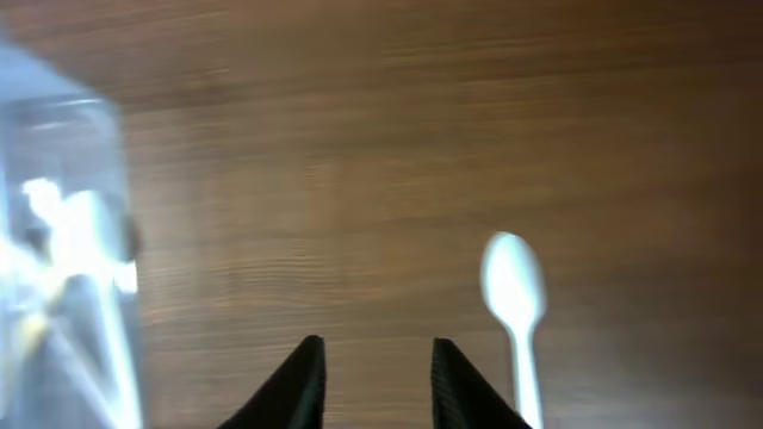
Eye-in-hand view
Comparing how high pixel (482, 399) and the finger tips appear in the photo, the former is lower.
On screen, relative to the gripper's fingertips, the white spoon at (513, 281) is higher.
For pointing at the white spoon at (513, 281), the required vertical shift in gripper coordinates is down.
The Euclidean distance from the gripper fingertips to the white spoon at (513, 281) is 187 mm.
